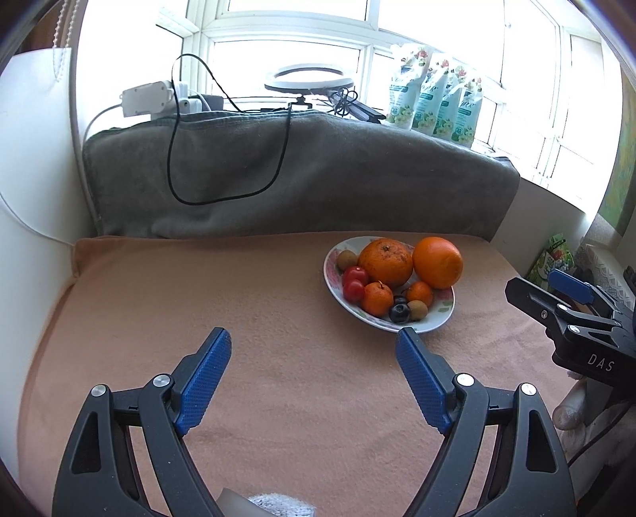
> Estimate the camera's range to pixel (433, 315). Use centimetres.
26.7 cm
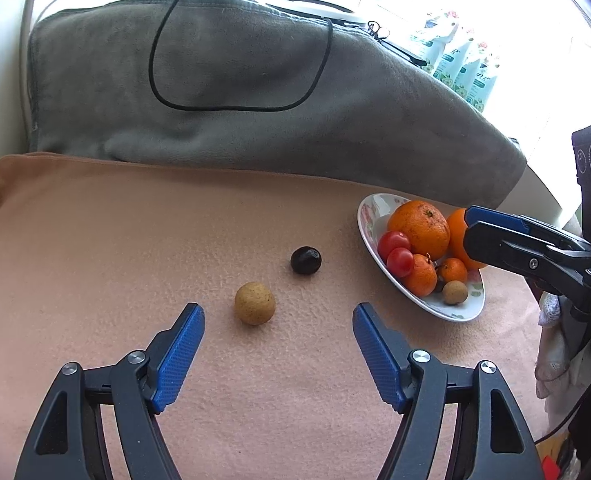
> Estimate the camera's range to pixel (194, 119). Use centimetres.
21.5 cm
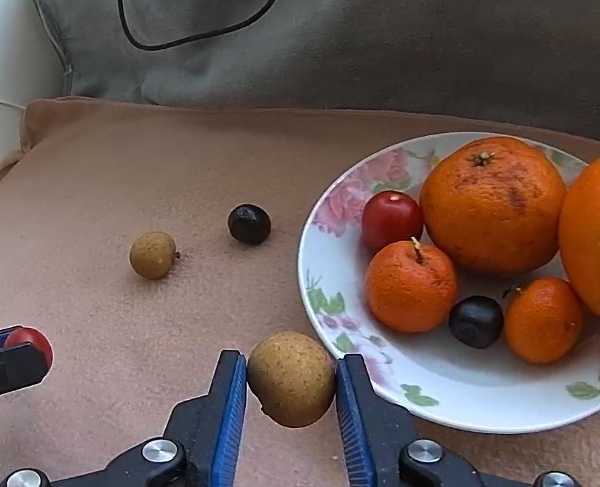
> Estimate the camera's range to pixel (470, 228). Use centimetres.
18.0 cm
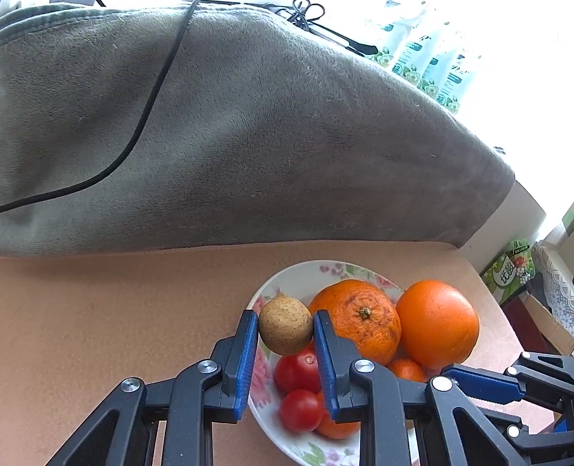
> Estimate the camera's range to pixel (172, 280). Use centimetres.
18.6 cm
